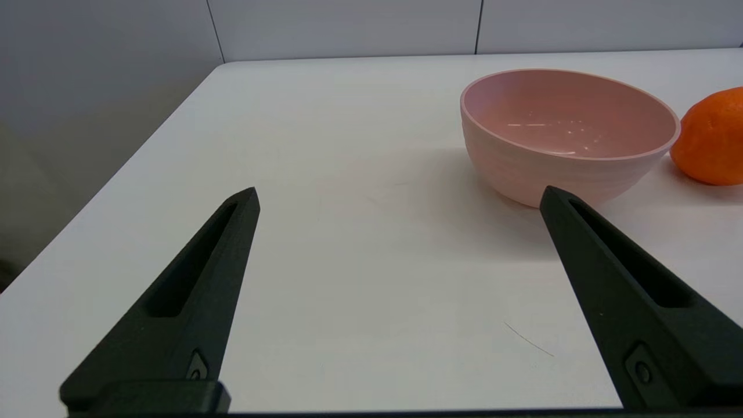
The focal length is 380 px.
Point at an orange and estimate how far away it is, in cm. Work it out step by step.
Location: (708, 147)
Edge pixels: (706, 97), (706, 183)
Apparent size = 183 − 97 = 86 px
Physical size ≈ 6.8 cm
Depth = focal length × physical size / apparent size = 380 × 6.8 / 86 = 30.0 cm
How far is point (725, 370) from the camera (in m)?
0.06
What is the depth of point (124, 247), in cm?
28.3
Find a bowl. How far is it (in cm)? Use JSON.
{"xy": [569, 131], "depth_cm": 32.9}
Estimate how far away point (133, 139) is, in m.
0.69
